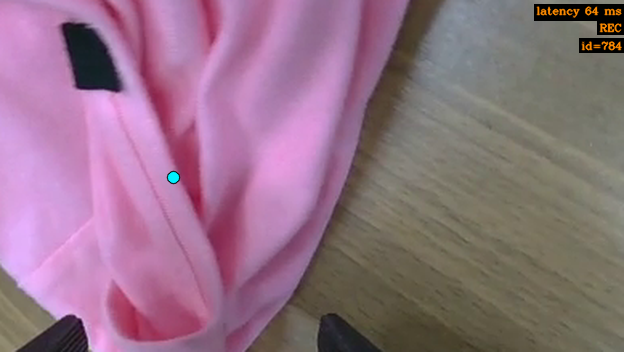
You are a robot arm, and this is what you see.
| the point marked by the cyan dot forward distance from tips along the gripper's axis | 0.035 m |
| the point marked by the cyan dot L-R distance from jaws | 0.007 m to the left |
